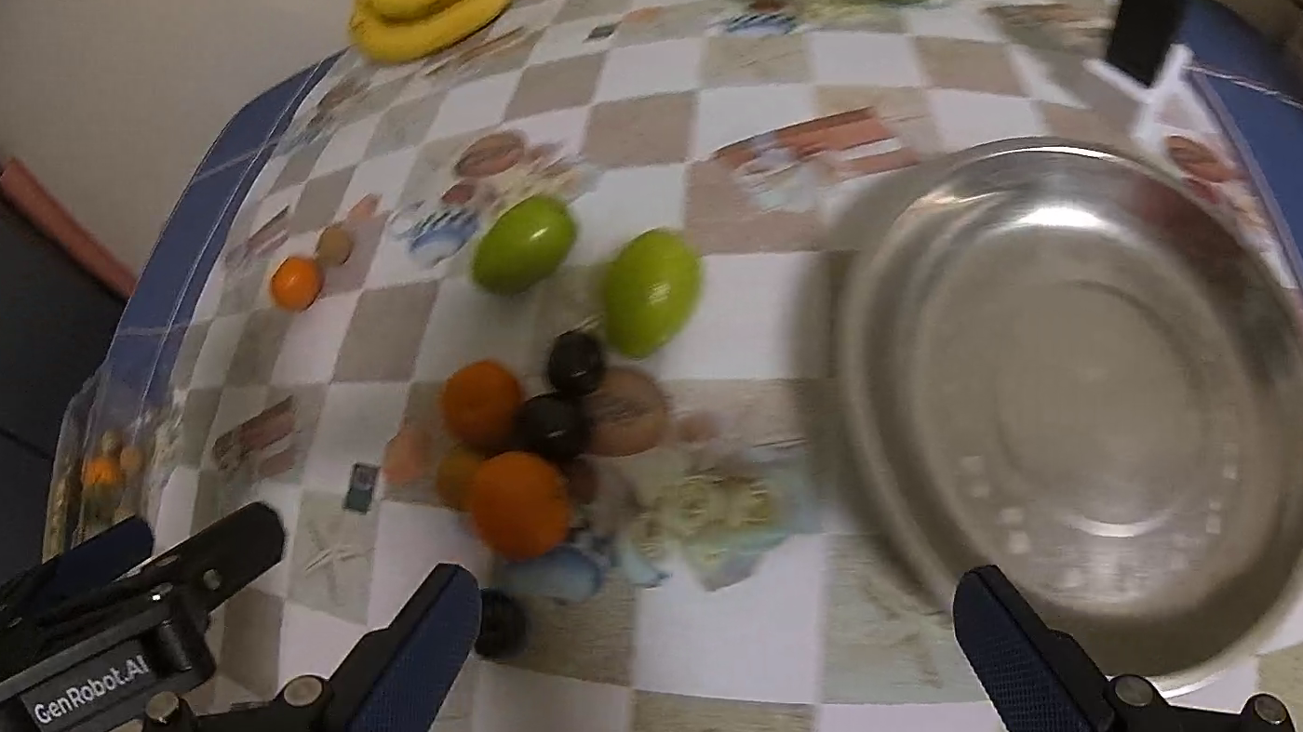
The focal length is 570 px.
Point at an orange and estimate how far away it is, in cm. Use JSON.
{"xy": [517, 497], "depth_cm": 19.2}
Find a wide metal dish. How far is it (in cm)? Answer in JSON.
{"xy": [1080, 387], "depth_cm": 20.3}
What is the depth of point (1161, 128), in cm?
24.4
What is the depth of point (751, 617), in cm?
19.5
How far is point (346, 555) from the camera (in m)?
0.232
